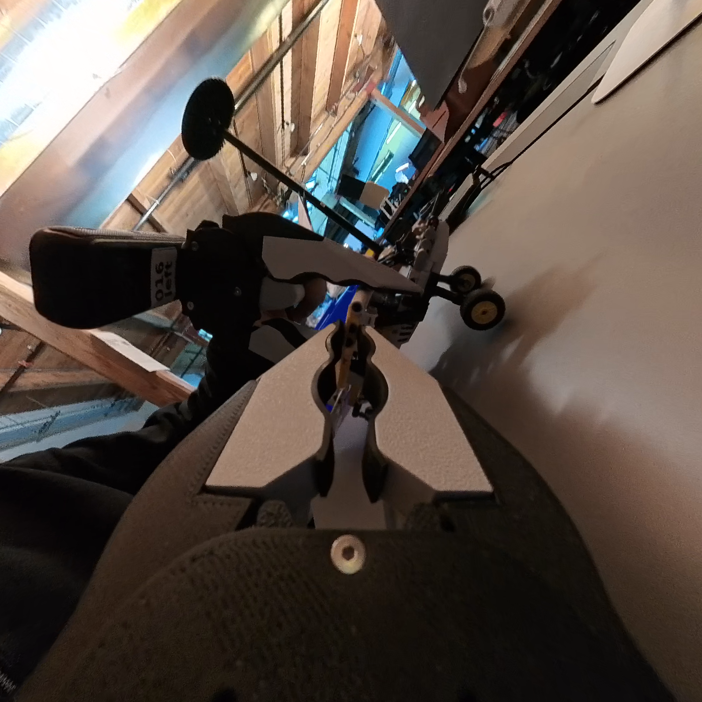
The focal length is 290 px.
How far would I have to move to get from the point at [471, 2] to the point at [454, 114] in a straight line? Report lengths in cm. 202.2 cm
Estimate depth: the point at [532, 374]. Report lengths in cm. 16.5 cm
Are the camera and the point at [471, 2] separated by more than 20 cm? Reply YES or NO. YES
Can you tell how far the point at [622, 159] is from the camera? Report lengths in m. 0.210 m
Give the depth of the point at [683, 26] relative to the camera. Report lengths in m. 0.233 m
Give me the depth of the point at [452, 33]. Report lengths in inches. 13.1 in
